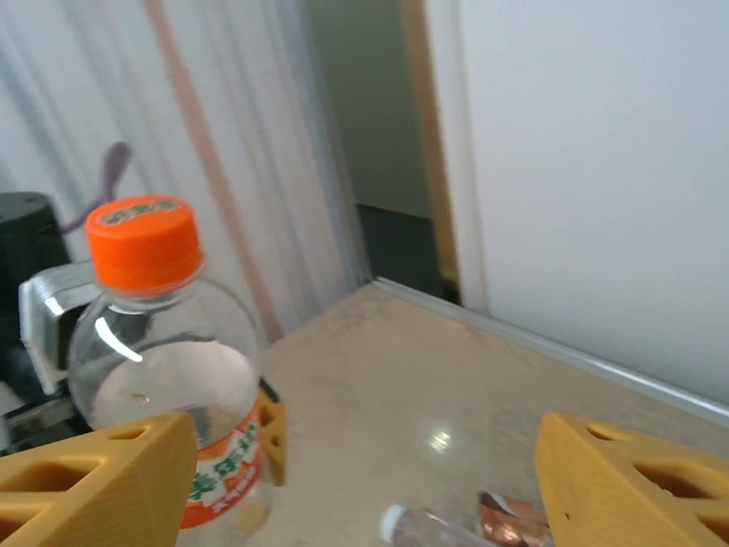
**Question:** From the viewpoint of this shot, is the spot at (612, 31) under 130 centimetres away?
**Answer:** yes

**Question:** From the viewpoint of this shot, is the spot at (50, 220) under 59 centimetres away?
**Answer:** yes

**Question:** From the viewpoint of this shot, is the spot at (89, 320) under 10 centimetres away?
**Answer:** no

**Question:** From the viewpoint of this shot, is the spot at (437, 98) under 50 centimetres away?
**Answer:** no

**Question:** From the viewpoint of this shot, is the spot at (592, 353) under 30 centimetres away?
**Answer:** no

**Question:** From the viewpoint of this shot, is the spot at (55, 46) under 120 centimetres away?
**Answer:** yes

